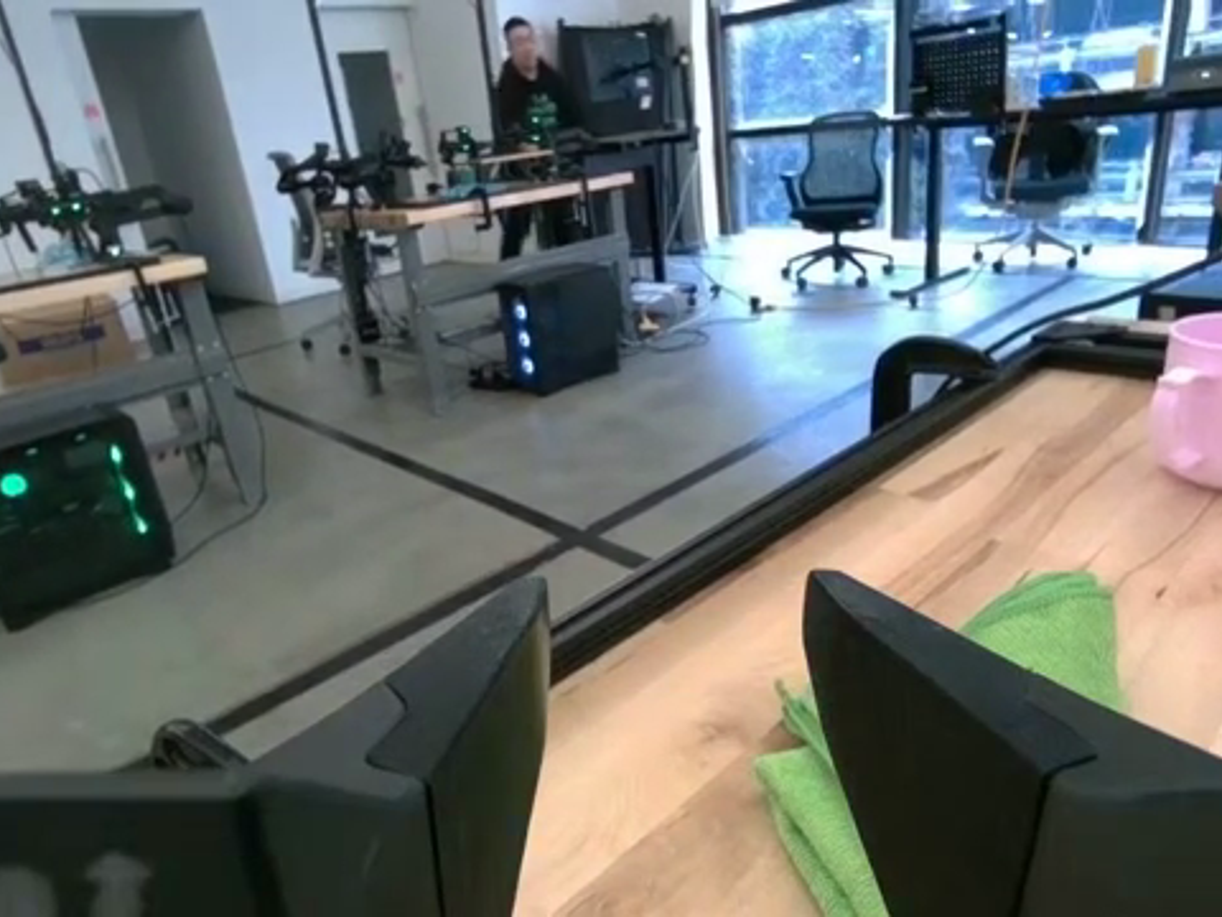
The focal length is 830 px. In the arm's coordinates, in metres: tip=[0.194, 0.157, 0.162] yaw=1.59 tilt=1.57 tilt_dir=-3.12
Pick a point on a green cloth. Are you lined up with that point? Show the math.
Green cloth: pixel (1042, 625)
Going straight down, the gripper lands: below the picture
Offset right in the picture ≈ 0.156 m
Offset up in the picture ≈ 0.189 m
Picture right, in the arm's axes = (cos(yaw), sin(yaw)) = (cos(1.59), sin(1.59)) = (-0.019, 1.000)
Picture up, in the arm's axes = (-sin(yaw), cos(yaw)) = (-1.000, -0.019)
Move = offset right × picture right + offset up × picture up = 0.156 × (-0.019, 1.000) + 0.189 × (-1.000, -0.019) = (-0.192, 0.152) m
New position = tip + move = (0.194, 0.157) + (-0.192, 0.152) = (0.002, 0.309) m
Length of the move = √((-0.192)² + 0.152²) = 0.245 m
Lined up (within 0.02 m)? 0.245 ≥ 0.02, so no
